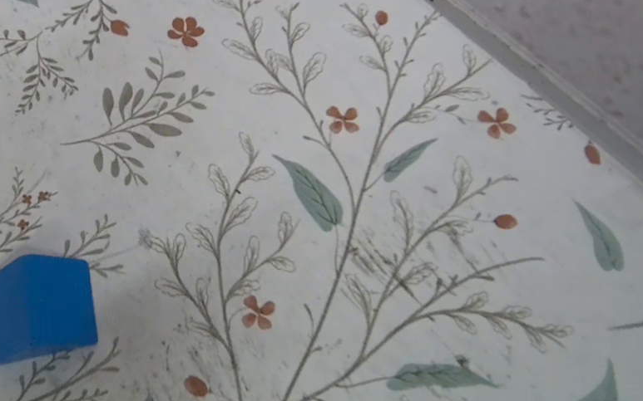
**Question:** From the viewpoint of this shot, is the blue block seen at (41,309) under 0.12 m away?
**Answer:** No.

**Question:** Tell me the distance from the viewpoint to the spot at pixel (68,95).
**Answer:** ~0.225 m.

